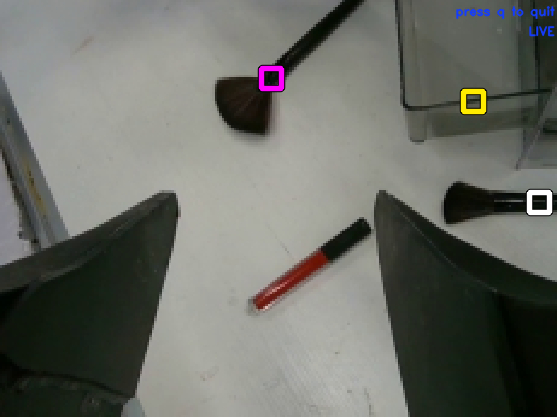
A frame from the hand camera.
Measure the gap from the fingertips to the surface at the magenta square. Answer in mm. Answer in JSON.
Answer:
{"value_mm": 251}
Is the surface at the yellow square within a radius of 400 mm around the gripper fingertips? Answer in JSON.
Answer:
{"value": true}
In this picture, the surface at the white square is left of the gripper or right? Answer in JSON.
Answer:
{"value": "right"}
